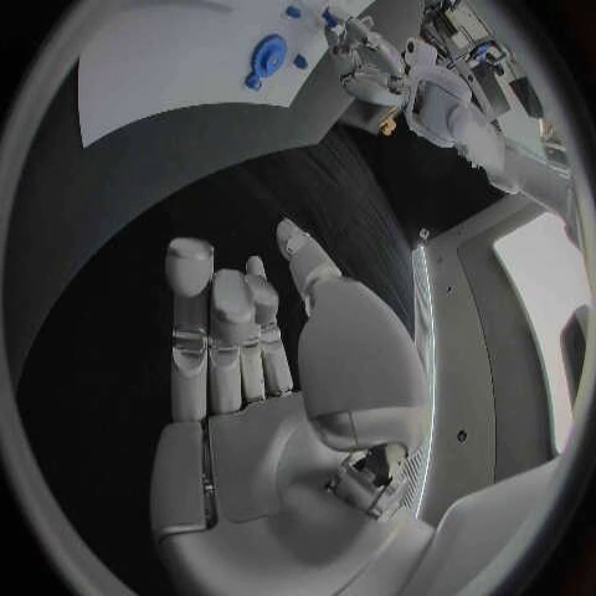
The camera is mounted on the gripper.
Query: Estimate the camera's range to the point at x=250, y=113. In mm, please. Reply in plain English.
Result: Roughly 241 mm from the viewpoint.
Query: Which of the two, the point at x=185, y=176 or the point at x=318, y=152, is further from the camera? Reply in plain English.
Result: Looks like the point at x=318, y=152.
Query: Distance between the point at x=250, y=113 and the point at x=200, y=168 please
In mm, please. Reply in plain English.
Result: They're about 130 mm apart.
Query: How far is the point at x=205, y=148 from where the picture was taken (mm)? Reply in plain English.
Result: Maybe 232 mm.
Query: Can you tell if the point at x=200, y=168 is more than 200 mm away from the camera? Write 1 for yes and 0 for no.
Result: 1
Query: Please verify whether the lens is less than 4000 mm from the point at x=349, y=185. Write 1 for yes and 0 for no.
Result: 1
